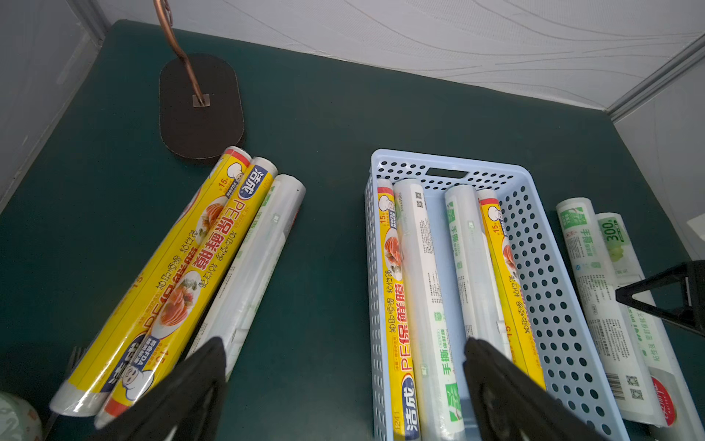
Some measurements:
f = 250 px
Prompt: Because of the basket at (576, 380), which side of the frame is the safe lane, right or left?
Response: left

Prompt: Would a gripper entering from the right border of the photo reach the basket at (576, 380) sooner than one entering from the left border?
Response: yes

